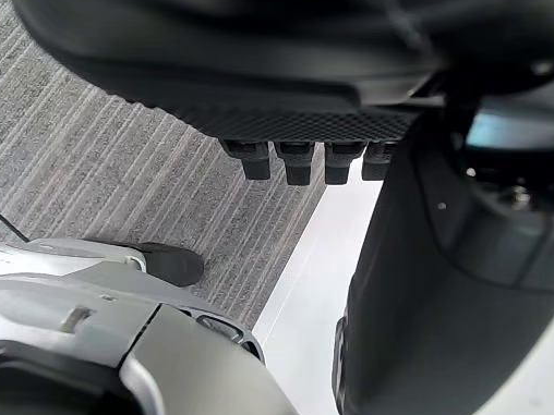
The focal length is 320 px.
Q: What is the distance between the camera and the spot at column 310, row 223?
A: 676 millimetres
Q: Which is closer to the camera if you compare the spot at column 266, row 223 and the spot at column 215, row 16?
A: The spot at column 215, row 16
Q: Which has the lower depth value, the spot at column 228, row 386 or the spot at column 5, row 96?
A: The spot at column 228, row 386
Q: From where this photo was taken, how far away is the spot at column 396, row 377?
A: 63 millimetres
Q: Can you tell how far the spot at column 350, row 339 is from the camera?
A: 75 millimetres
